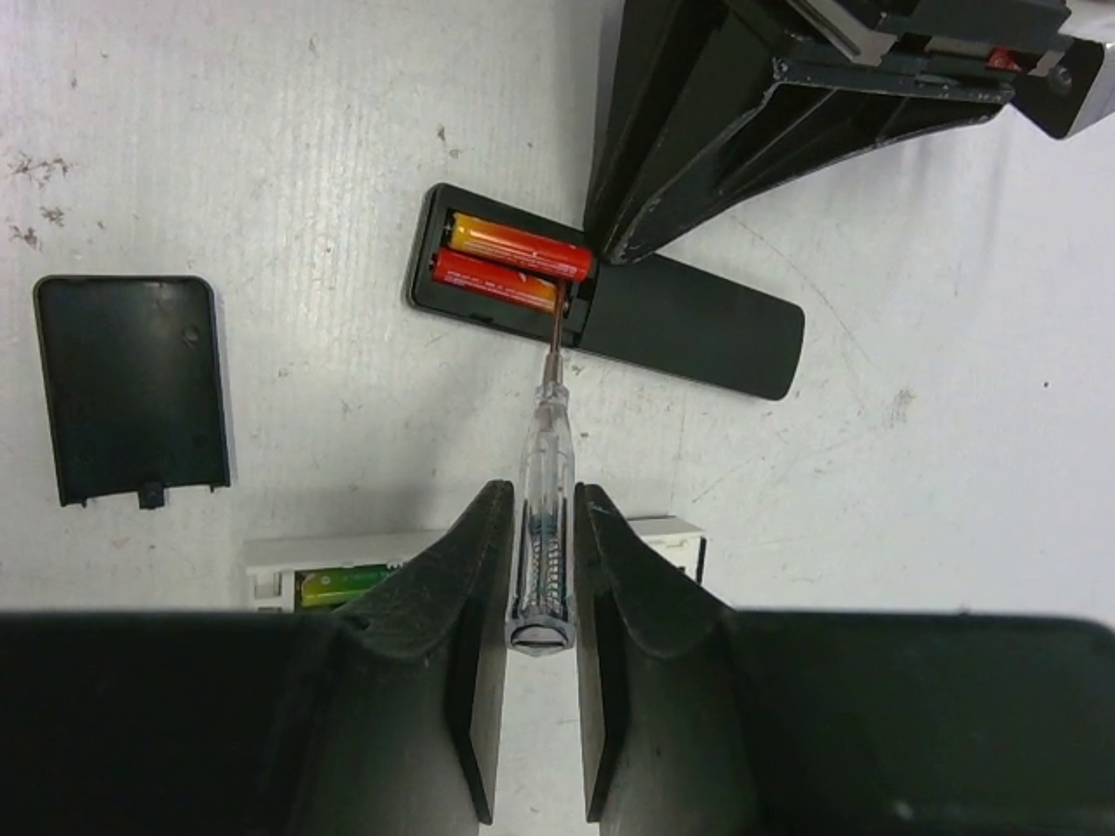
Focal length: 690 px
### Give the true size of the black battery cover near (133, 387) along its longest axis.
Approximately 2.3 inches.

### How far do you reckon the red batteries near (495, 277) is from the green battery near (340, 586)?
Approximately 3.9 inches.

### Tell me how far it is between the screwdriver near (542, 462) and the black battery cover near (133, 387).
Approximately 4.2 inches.

